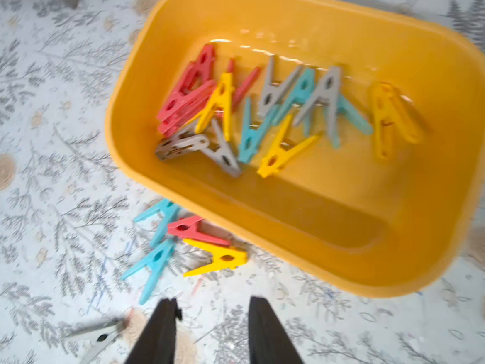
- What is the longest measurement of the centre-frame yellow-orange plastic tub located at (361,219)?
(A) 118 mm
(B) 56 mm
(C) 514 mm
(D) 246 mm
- (D) 246 mm
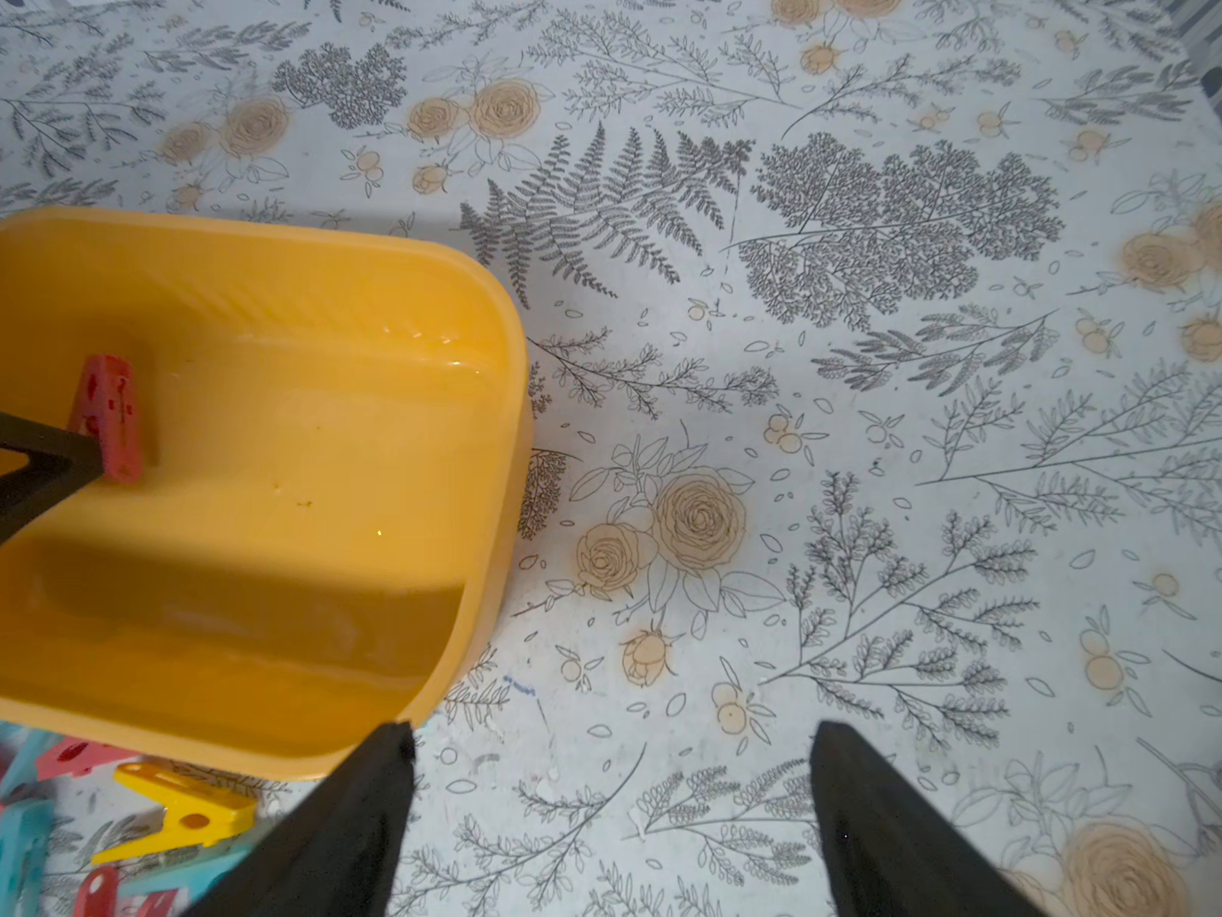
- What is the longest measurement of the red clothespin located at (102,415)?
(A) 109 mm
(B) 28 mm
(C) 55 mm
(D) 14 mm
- (C) 55 mm
